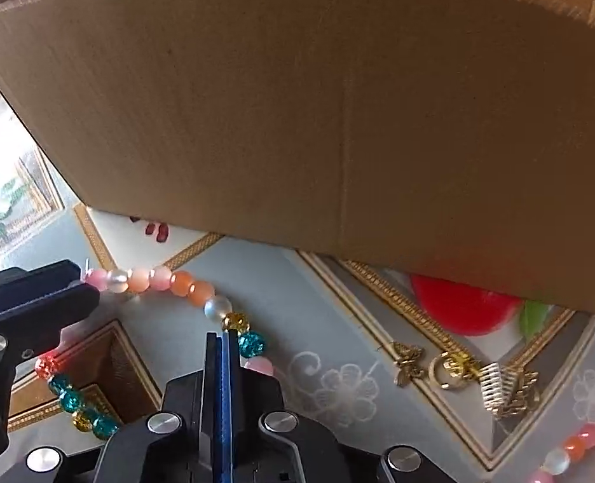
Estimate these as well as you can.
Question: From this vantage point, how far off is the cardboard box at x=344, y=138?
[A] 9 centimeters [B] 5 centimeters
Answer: A

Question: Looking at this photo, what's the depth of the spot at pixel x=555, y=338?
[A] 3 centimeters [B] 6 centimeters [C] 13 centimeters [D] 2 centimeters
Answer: C

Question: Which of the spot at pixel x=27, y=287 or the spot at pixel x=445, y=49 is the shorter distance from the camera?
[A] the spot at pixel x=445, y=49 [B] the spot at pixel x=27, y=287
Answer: A

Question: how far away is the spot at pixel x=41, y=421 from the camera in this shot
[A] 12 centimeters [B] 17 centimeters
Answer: A

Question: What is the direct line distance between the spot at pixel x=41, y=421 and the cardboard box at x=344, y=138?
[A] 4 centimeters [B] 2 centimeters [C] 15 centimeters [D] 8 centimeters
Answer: C

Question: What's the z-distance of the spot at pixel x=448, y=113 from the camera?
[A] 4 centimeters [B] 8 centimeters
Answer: B

